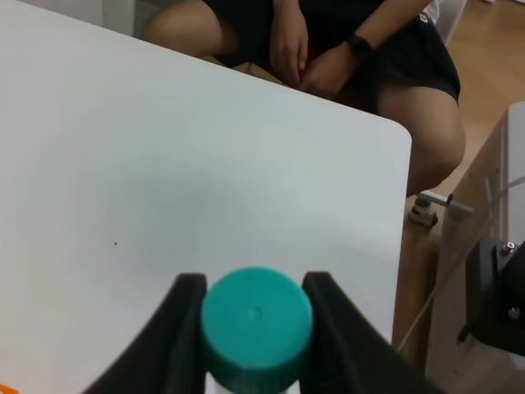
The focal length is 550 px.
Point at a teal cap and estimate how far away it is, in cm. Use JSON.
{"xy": [257, 323], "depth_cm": 9.7}
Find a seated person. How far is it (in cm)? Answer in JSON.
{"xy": [325, 37], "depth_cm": 120.1}
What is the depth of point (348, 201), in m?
0.543
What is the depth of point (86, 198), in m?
0.485
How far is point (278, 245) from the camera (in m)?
0.485
